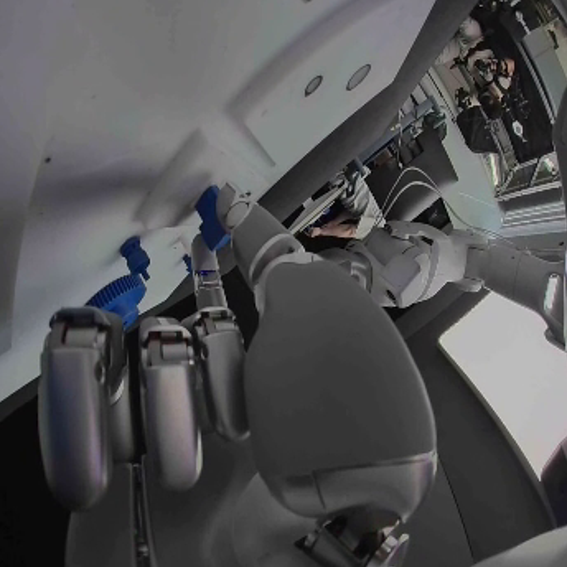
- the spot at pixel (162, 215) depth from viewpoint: 0.10 metres
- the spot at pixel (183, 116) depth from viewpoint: 0.07 metres
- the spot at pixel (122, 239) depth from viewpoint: 0.10 metres
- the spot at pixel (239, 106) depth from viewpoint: 0.09 metres
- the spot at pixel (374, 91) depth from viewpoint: 0.19 metres
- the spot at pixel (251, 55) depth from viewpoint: 0.07 metres
